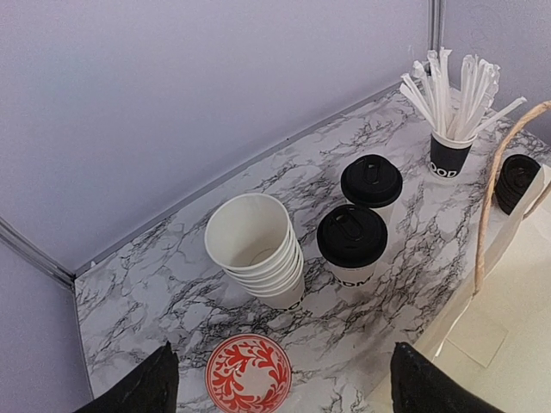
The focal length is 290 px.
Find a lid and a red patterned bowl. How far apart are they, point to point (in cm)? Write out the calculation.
Lid: at (353, 236), depth ≈ 34.2 cm
Red patterned bowl: at (247, 376), depth ≈ 36.2 cm
Difference in the image plane ≈ 24.2 cm
Depth difference = 36.2 - 34.2 = 2.0 cm
Distance = sqrt(difference in the image plane^2 + depth difference^2) = sqrt(24.2^2 + 2.0^2) = 24.3 cm
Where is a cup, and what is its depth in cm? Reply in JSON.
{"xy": [448, 154], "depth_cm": 43.7}
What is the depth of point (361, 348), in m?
0.366
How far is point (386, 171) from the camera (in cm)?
38.5
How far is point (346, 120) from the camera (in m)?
0.664
